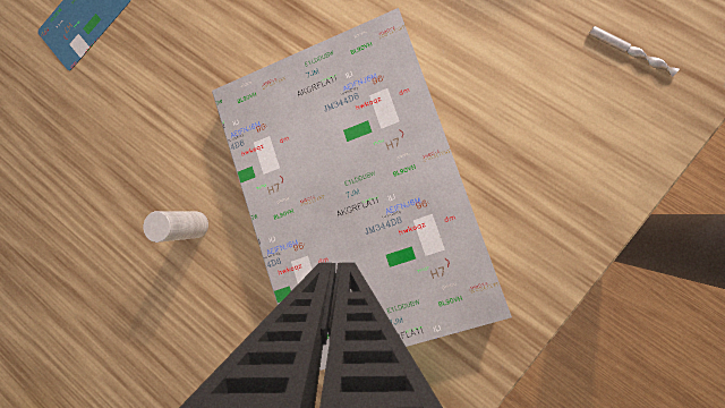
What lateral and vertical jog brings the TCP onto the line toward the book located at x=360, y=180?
0.3 inches to the right / 0.2 inches up
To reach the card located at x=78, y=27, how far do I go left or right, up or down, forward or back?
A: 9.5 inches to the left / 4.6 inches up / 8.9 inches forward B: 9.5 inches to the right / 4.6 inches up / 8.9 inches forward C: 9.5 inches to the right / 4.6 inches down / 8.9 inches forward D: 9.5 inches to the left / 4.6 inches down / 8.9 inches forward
A: 9.5 inches to the left / 4.6 inches up / 8.9 inches forward
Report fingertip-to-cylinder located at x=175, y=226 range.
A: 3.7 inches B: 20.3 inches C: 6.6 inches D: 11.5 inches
C: 6.6 inches
